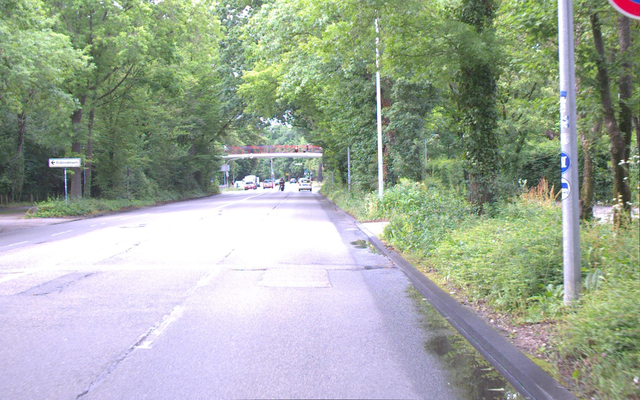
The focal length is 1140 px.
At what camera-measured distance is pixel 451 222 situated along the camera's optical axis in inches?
720

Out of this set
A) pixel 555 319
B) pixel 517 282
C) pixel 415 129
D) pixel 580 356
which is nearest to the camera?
pixel 580 356

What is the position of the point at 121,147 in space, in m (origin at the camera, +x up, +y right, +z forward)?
(2.86, -11.65, 67.56)

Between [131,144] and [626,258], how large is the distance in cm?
6139

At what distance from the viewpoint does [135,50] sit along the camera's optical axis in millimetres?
53887

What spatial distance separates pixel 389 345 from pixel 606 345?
284cm

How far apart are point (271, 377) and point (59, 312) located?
460cm

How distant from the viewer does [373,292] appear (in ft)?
49.2

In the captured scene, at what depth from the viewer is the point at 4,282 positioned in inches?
633

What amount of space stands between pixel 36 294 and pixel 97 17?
150ft

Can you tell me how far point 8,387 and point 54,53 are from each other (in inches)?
1274

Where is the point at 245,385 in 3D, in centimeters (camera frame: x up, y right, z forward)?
(-135, -52, 820)

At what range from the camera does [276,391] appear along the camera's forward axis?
7.95m

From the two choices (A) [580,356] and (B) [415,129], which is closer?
(A) [580,356]

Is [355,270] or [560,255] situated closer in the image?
[560,255]

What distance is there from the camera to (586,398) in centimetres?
711

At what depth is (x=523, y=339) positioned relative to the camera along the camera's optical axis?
385 inches

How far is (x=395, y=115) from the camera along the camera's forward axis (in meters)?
42.9

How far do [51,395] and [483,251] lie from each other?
744 cm

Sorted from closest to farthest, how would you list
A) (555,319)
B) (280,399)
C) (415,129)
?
(280,399) < (555,319) < (415,129)

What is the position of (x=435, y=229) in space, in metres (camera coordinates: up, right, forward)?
(-0.54, 1.91, 18.59)

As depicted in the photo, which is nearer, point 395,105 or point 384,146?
point 395,105

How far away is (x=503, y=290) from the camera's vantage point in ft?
38.8
